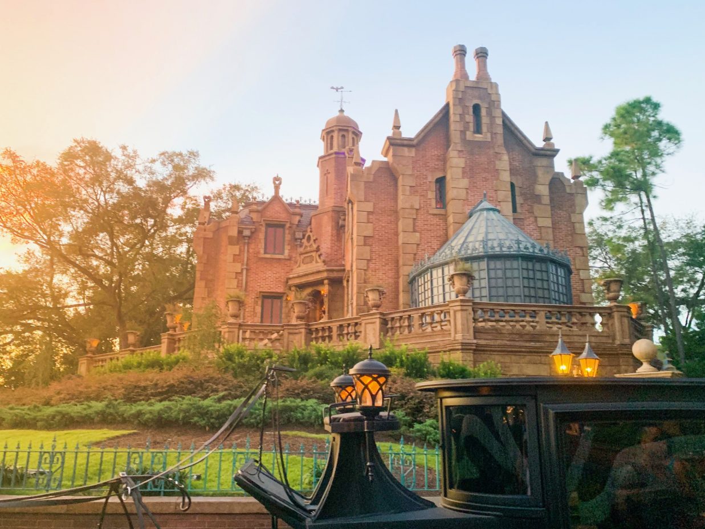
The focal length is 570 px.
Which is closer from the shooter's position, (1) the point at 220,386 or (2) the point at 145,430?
(2) the point at 145,430

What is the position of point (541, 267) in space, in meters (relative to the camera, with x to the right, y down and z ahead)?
(6.37, 0.09, 19.22)

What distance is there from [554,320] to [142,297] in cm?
2513

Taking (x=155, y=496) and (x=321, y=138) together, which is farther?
(x=321, y=138)

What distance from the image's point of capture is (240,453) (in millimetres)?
8037

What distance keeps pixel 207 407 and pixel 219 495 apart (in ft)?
15.4

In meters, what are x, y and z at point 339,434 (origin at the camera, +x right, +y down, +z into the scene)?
(-0.11, 1.37, 4.56)

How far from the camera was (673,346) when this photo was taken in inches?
988

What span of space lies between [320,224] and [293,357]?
58.7 ft

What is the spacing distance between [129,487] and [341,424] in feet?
6.56

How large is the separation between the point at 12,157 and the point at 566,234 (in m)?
28.3

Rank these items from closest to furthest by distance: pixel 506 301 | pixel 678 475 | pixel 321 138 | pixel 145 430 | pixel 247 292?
1. pixel 678 475
2. pixel 145 430
3. pixel 506 301
4. pixel 247 292
5. pixel 321 138

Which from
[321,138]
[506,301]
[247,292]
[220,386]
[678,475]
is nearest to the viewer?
[678,475]

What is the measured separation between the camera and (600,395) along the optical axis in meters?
4.38

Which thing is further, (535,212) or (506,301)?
(535,212)

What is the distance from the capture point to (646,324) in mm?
18850

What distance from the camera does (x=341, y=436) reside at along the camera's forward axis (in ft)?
15.0

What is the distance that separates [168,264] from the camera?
34670mm

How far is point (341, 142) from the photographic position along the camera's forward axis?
38434mm

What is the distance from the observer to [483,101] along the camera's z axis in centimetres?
2565

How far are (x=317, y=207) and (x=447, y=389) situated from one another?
3386 centimetres

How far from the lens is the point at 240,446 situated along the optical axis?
9984mm

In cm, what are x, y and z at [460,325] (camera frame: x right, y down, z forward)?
(295, 168, 1560)
